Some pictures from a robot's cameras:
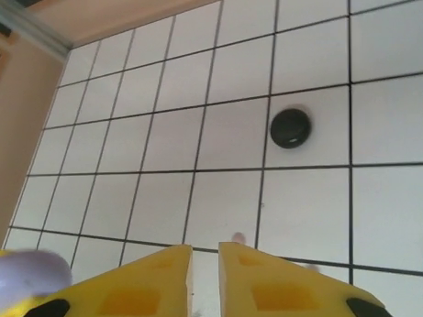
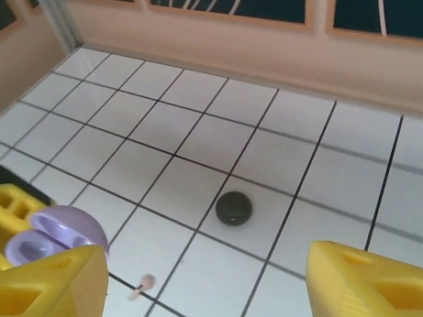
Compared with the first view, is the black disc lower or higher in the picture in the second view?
lower
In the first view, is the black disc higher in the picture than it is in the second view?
yes
